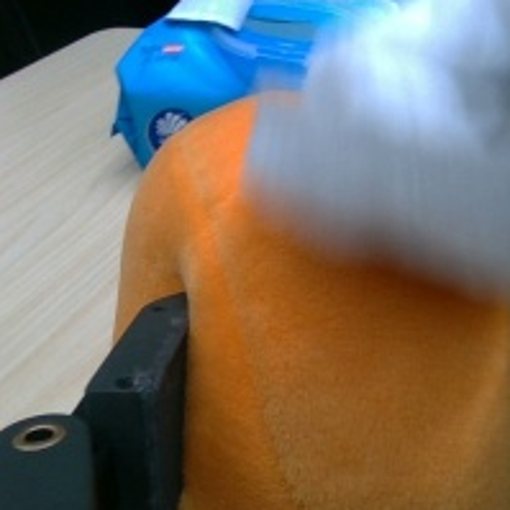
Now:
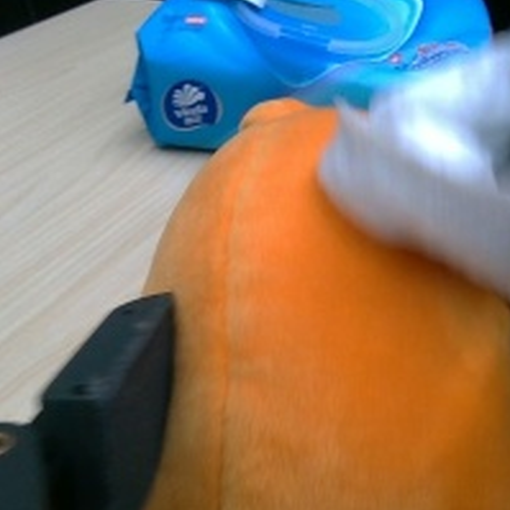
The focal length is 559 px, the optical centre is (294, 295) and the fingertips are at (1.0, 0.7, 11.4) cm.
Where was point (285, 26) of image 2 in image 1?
[262, 46]
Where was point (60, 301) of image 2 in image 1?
[52, 340]
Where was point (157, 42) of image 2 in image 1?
[137, 74]
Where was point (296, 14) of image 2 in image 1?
[272, 32]
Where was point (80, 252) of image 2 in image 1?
[72, 289]
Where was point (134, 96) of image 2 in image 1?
[119, 128]
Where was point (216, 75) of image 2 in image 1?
[196, 101]
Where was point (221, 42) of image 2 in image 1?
[199, 68]
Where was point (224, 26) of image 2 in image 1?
[201, 52]
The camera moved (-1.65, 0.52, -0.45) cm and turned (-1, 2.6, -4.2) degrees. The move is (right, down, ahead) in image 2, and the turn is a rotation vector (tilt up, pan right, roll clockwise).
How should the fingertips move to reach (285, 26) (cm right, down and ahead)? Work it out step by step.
Match in image 1: (262, 46)
Lens distortion: small
With the camera's turn undone = (262, 46) rotated by (1, -2.6, 4.2) degrees = (255, 31)
Shift in x = 255 - 285 = -30 px
Pixels from centre = 255 - 294 = -39 px
Depth = (focal length * move right - pixels from centre * move ahead) / shift = (559 * (-1.65) - (-39) * (-0.45)) / (-30) = (-922.35 - 17.55) / (-30) = -939.9 / (-30) = 31.3 cm
Right of the camera = (x - centre x) * depth / focal length = (285 - 294) * 31.3 / 559 = -0.5 cm
Down from the camera = (y - centre y) * depth / focal length = (26 - 295) * 31.3 / 559 = -15.1 cm
Offset = (right, down, depth) - fingertips = (-0.5, -15.1, 31.3) - (1.0, 0.7, 11.4) = (-1.5, -15.8, 19.9) cm
Is that point where the fingertips would close? no
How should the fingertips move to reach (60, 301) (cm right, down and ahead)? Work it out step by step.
Match in image 1: (52, 340)
Lens distortion: small
With the camera's turn undone = (52, 340) rotated by (1, -2.6, 4.2) degrees = (19, 312)
Shift in x = 19 - 60 = -41 px
Pixels from centre = 19 - 294 = -275 px
Depth = (focal length * move right - pixels from centre * move ahead) / shift = (559 * (-1.65) - (-275) * (-0.45)) / (-41) = (-922.35 - 123.75) / (-41) = -1046.1 / (-41) = 25.5 cm
Right of the camera = (x - centre x) * depth / focal length = (60 - 294) * 25.5 / 559 = -10.7 cm
Down from the camera = (y - centre y) * depth / focal length = (301 - 295) * 25.5 / 559 = 0.3 cm
Offset = (right, down, depth) - fingertips = (-10.7, 0.3, 25.5) - (1.0, 0.7, 11.4) = (-11.7, -0.4, 14.1) cm
Is that point where the fingertips would close? no
